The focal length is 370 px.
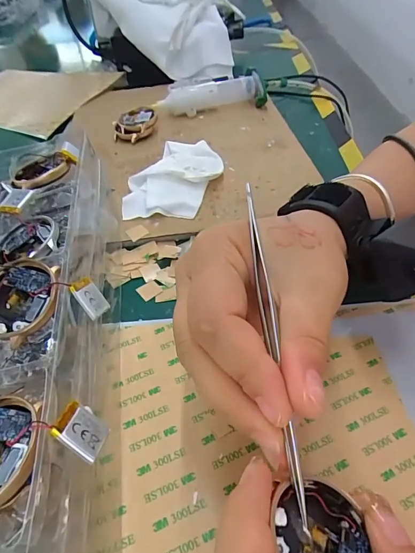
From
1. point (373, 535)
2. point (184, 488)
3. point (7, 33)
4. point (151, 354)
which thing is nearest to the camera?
point (373, 535)

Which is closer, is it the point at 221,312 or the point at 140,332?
the point at 221,312

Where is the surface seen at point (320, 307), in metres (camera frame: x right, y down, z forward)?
(0.045, 0.012, 0.149)

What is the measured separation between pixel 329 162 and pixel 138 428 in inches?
11.87

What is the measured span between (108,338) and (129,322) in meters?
0.017

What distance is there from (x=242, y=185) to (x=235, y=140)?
0.287ft

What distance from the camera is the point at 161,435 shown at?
8.00 inches

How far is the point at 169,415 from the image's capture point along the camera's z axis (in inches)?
8.28

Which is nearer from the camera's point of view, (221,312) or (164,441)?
(221,312)

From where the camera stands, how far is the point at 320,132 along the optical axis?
432mm

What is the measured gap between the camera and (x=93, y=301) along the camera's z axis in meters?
0.204

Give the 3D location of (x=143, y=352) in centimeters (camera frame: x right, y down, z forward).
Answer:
(-4.1, 4.9, 23.9)

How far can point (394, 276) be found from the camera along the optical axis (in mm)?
185

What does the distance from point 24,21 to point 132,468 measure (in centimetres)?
123.5

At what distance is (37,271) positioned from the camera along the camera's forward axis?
0.675 feet

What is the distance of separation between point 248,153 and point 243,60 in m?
0.377

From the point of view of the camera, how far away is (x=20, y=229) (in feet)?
0.827

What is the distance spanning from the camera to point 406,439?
0.634 feet

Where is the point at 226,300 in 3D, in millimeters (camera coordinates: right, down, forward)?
(7, 9, 139)

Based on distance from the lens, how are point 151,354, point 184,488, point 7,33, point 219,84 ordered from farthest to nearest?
point 7,33 > point 219,84 > point 151,354 > point 184,488

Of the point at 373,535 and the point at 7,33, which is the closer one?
the point at 373,535

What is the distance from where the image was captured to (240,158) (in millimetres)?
379

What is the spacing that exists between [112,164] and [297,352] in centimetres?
31.7
